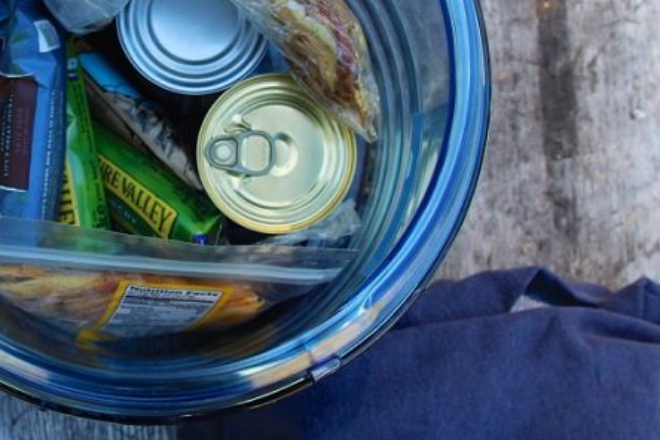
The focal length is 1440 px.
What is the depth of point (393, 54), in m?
0.645
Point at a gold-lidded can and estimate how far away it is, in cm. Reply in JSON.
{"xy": [275, 155], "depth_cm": 63.2}
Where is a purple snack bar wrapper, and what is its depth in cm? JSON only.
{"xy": [18, 107], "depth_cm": 64.6}
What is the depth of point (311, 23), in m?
0.624
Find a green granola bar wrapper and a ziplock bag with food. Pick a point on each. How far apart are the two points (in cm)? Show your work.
Green granola bar wrapper: at (79, 158), depth ≈ 66.6 cm
Ziplock bag with food: at (133, 275), depth ≈ 56.6 cm
Difference in the image plane ≈ 4.7 cm
Depth difference = 66.6 - 56.6 = 10.0 cm
Total distance = sqrt(difference in the image plane^2 + depth difference^2) = sqrt(4.7^2 + 10.0^2) = 11.0 cm
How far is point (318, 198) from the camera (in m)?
0.622
